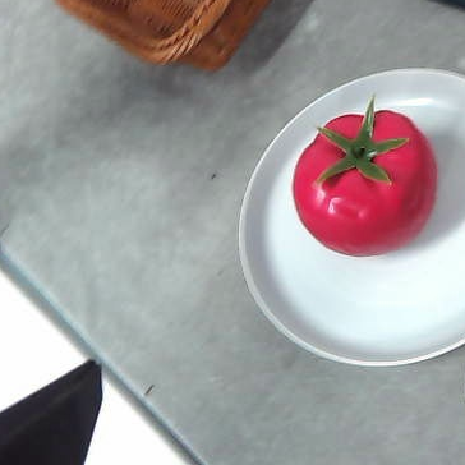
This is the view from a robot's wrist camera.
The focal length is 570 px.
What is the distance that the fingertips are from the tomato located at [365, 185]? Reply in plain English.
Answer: The fingertips are 18.3 centimeters from the tomato located at [365, 185].
